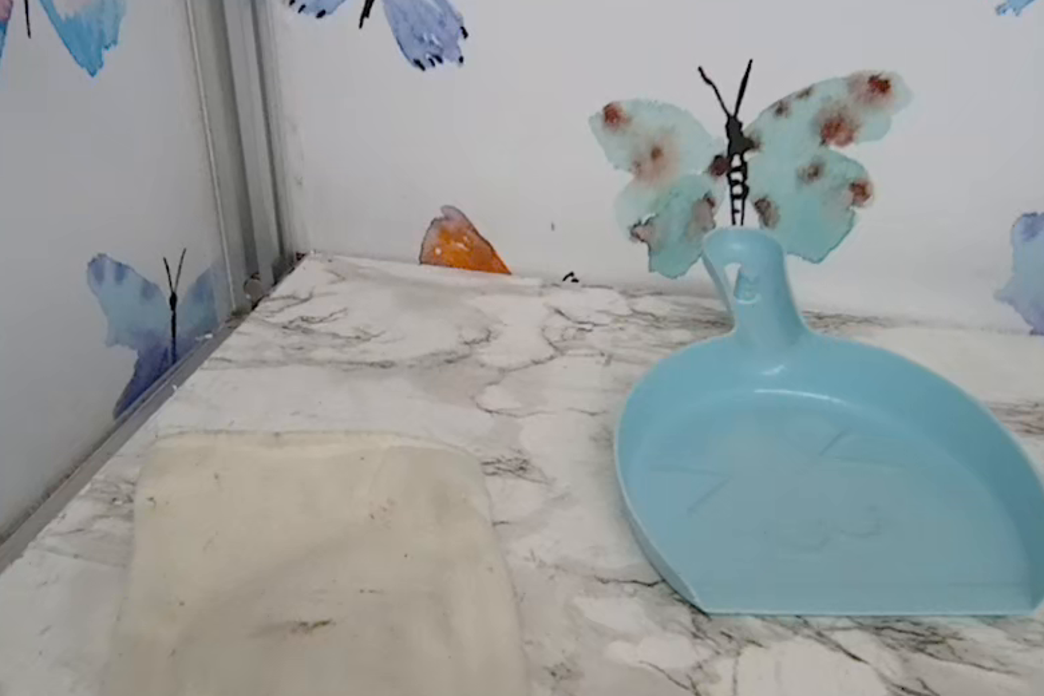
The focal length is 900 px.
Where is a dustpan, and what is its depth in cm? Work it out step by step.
Location: (822, 481)
Edge pixels: (660, 363), (975, 614)
Apparent span = √((975 - 660)² + (614 - 363)²) = 403 px
True span ≈ 13.9 cm
Depth = focal length × true span / apparent span = 900 × 13.9 / 403 = 31.0 cm
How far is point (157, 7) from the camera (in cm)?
45.7
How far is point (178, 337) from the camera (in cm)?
51.4
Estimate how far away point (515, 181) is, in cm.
50.5
